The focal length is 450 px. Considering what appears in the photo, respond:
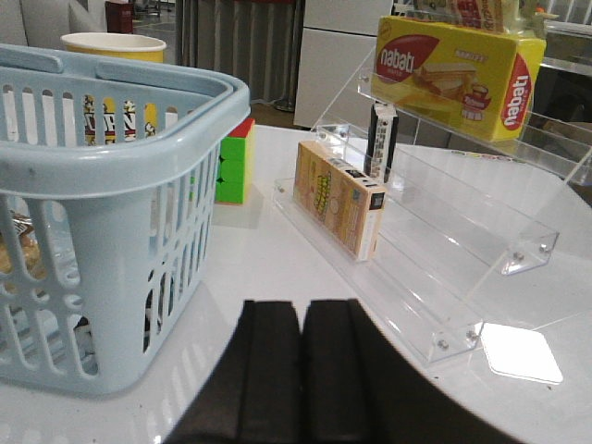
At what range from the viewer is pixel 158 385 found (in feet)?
1.053

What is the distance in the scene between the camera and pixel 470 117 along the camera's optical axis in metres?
0.437

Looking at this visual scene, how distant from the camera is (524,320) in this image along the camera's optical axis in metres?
0.430

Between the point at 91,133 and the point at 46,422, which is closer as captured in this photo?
the point at 46,422

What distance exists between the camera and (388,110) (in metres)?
0.487

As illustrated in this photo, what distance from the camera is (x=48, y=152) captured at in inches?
7.56

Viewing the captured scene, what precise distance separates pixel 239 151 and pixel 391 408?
1.616ft

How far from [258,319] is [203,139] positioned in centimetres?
16.9

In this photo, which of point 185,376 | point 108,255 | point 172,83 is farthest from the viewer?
point 172,83

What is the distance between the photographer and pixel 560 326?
1.406 feet

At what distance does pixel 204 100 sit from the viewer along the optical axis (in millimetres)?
379

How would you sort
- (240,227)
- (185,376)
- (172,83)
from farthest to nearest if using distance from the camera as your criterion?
(240,227), (172,83), (185,376)

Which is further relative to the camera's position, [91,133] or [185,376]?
[91,133]

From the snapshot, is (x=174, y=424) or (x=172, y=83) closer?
(x=174, y=424)

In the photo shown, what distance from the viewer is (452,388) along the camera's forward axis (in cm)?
34.6

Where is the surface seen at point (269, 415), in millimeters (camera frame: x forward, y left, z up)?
(74, 4, -33)

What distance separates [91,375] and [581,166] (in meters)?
0.377

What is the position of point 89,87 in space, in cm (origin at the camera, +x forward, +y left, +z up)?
(39.5, 17.5, 10.6)

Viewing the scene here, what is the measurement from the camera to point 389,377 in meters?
0.081

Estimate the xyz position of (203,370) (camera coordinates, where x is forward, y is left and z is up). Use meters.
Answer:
(0.337, 0.066, -0.117)

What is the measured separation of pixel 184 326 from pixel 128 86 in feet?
0.683

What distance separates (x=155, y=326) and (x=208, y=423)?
259mm

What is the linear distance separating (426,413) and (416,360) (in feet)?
1.048
